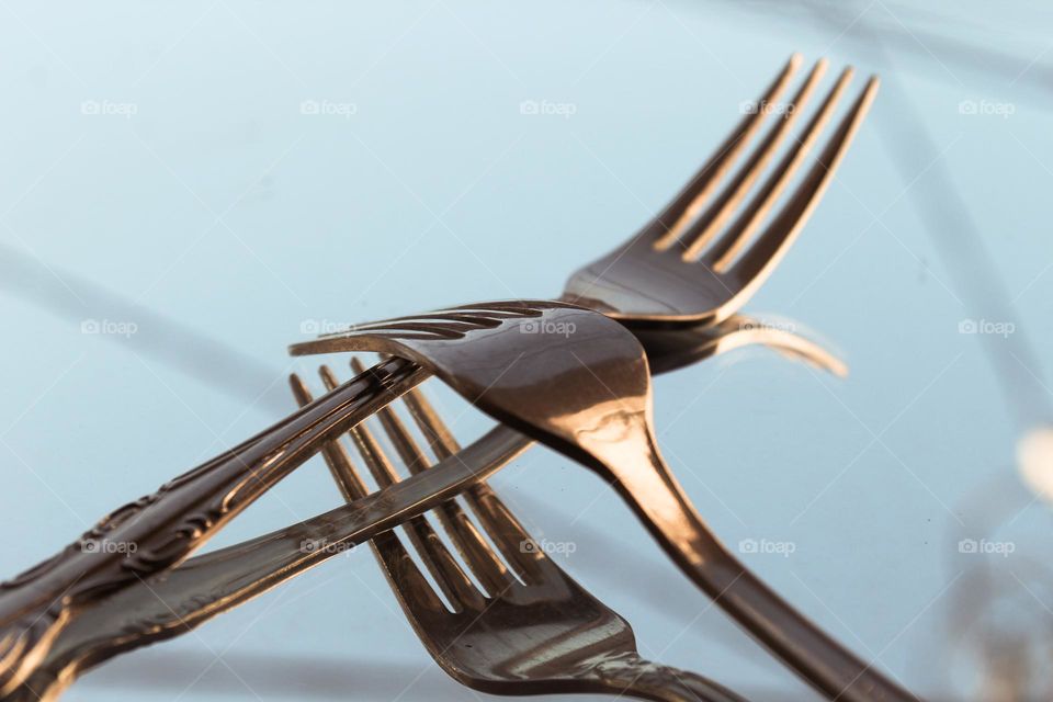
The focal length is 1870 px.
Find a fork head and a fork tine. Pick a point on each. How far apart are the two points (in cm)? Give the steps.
Fork head: pixel (523, 366), depth ≈ 25.5 cm
Fork tine: pixel (417, 523), depth ≈ 26.8 cm
Gap in the image plane ≈ 2.7 cm
Depth gap = 26.8 − 25.5 = 1.3 cm
Distance = √(gap in the image plane² + depth gap²) = √(2.7² + 1.3²) = 3.0 cm
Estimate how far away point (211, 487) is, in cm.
25.3
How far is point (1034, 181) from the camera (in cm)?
35.1
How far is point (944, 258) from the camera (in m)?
0.333
